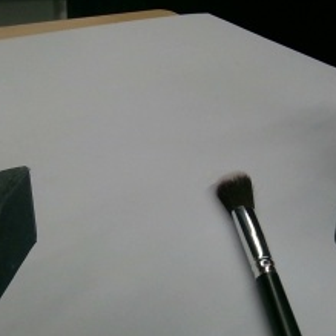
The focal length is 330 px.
spatial distance the silver collar at column 252, row 238 to the spot at column 2, row 134 ... 19 cm
the silver collar at column 252, row 238 depth estimate ... 19 cm
the spot at column 171, row 143 depth (from camera) ... 27 cm
farther target (the spot at column 152, row 111, the spot at column 180, row 243) ... The spot at column 152, row 111
the spot at column 148, row 28–the spot at column 180, row 243 distance ... 38 cm
the spot at column 2, row 134 camera distance ... 24 cm
the spot at column 197, row 247 distance from lens ... 19 cm
